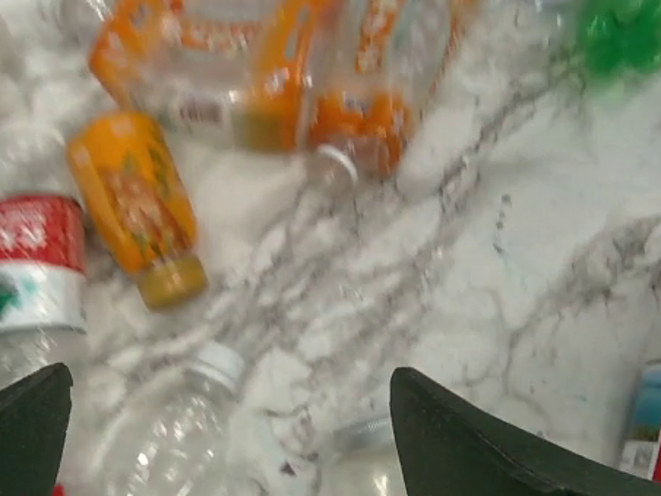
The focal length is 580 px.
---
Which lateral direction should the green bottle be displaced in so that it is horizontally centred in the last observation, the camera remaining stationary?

left

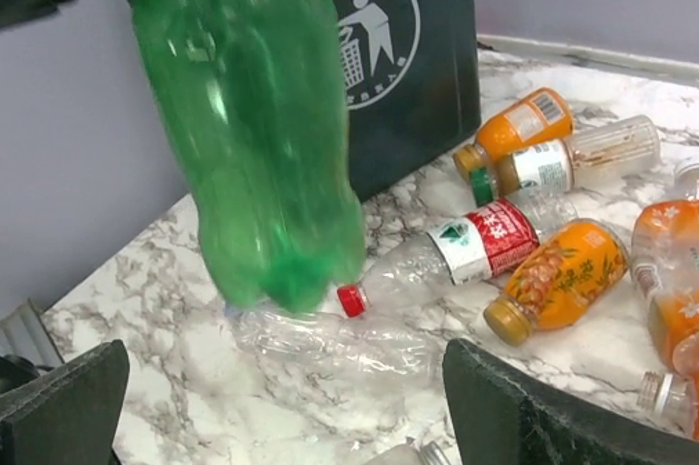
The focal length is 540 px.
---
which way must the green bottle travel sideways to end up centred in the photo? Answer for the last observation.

right

